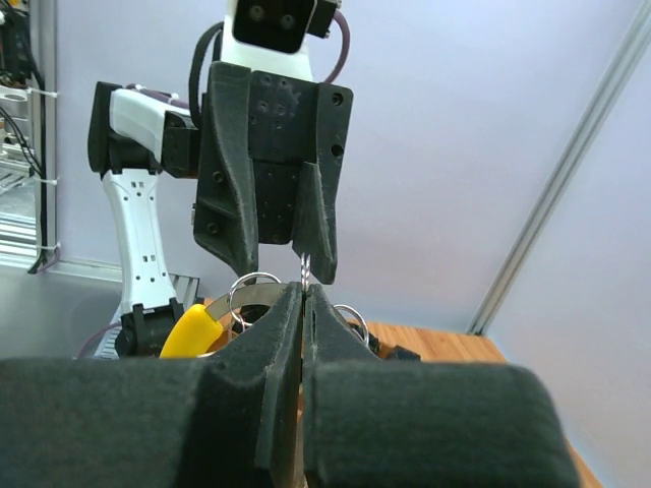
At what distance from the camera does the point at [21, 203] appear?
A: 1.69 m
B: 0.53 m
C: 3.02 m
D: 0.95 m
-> D
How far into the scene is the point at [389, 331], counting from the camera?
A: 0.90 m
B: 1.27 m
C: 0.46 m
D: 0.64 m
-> A
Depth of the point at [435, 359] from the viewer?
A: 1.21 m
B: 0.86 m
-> B
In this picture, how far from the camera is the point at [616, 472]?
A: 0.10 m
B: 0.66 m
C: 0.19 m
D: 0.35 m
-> B
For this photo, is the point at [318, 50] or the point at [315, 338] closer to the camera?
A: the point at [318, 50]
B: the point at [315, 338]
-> B
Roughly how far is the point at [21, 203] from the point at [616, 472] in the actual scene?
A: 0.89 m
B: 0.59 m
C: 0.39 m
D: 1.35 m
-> D
